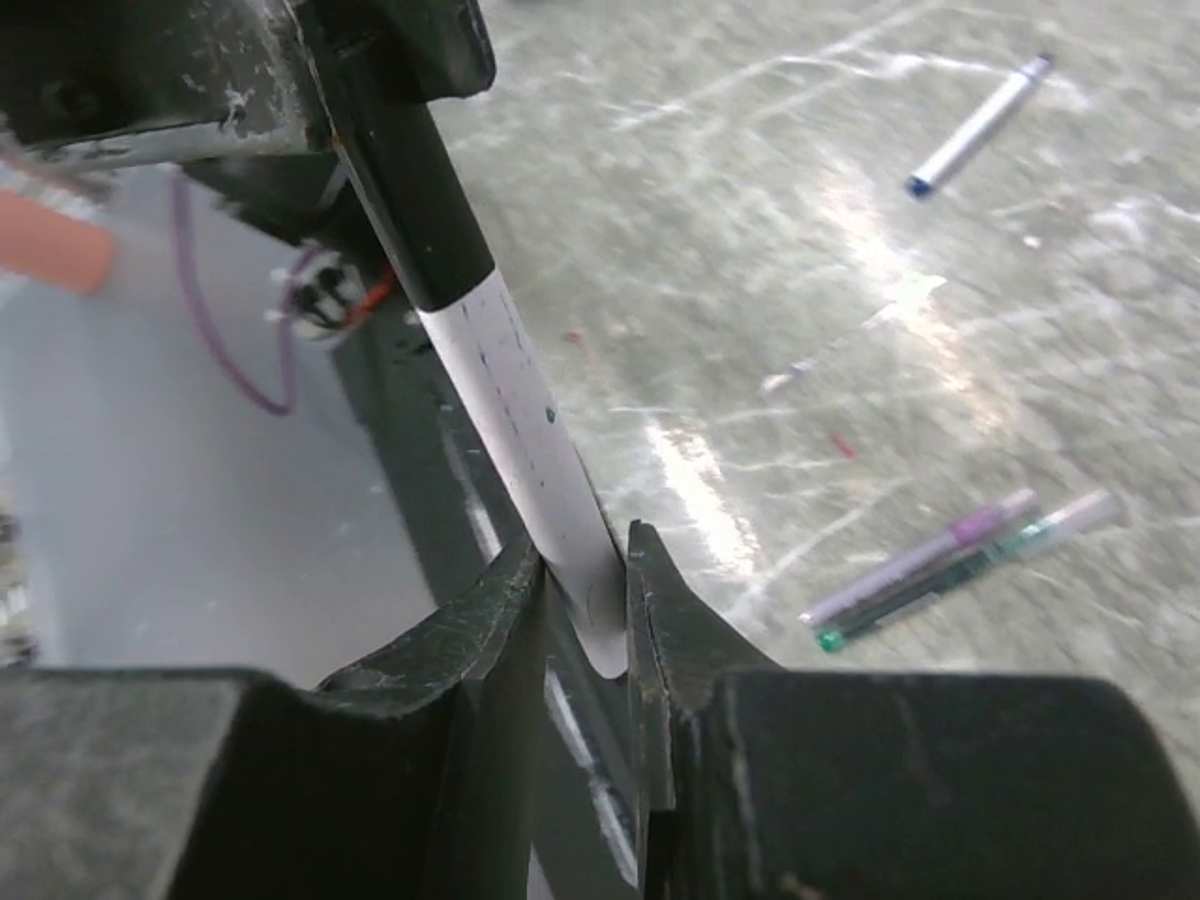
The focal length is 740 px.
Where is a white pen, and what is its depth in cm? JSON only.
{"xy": [964, 141], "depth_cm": 36.7}
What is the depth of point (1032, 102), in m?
0.358
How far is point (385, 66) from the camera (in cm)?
7.4
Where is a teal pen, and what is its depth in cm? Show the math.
Pixel: (1094, 507)
Opposite edges: (819, 645), (1114, 498)
Apparent size = sqrt((1114 - 819)**2 + (645 - 498)**2) = 330 px
Actual size ~ 14.3 cm
Distance from the camera = focal length * actual size / apparent size = 740 * 14.3 / 330 = 32.1 cm
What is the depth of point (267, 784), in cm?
3.4
